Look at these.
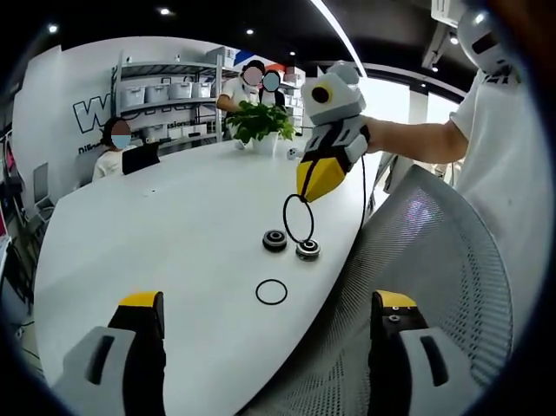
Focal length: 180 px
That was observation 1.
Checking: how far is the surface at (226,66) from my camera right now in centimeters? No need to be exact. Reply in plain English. Roughly 217 centimeters from the viewpoint.
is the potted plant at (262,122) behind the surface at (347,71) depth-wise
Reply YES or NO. YES.
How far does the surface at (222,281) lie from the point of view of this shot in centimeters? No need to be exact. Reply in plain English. 25 centimeters from the camera.
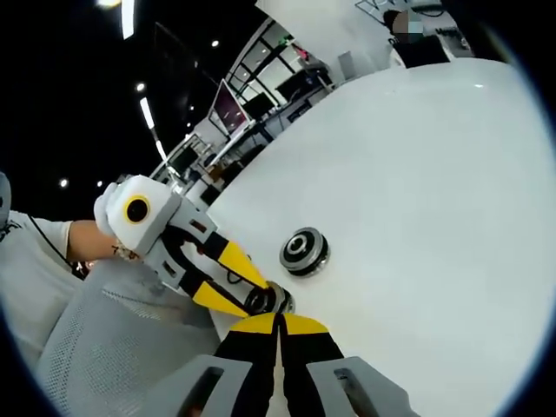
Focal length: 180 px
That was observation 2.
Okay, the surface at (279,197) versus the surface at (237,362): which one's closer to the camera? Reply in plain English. The nearer one is the surface at (237,362).
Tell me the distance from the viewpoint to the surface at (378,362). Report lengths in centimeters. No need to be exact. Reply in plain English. 7 centimeters or so.
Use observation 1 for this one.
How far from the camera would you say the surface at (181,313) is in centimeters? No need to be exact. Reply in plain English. The surface at (181,313) sits about 19 centimeters away.
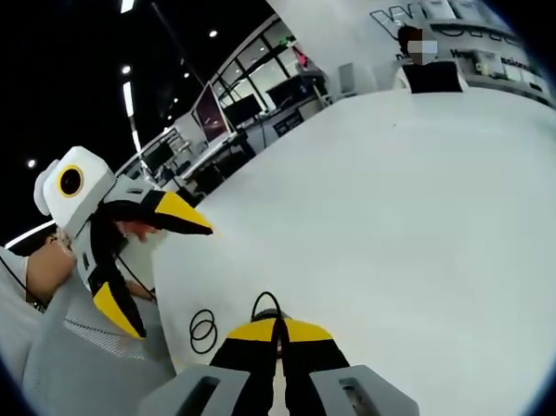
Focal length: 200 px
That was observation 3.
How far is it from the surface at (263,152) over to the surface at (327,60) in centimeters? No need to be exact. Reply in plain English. Just about 197 centimeters.
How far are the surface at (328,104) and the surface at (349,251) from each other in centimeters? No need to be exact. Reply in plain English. About 244 centimeters apart.
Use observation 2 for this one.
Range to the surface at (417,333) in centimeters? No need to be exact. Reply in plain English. The camera is 7 centimeters from the surface at (417,333).
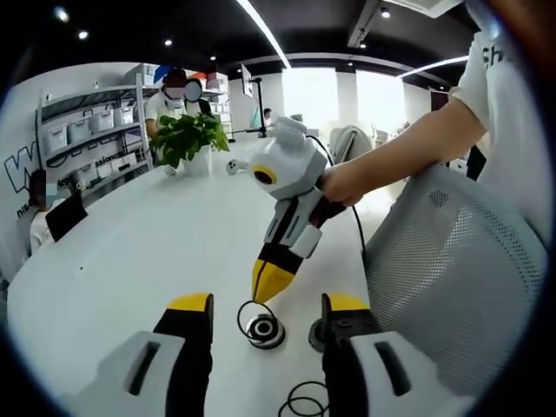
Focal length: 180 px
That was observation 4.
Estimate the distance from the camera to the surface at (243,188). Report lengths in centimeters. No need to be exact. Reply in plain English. It's roughly 58 centimeters from the lens.
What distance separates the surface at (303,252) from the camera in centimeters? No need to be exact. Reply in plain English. 17 centimeters, roughly.
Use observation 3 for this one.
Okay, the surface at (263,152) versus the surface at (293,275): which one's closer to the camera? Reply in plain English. Pretty sure it's the surface at (293,275).
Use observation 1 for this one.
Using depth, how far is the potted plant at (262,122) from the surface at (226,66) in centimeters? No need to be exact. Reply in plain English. Looks like 234 centimeters.
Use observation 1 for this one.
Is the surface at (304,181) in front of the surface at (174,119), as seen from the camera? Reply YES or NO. YES.
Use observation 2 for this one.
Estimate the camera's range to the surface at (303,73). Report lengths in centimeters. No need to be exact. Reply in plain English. It's 232 centimeters away.
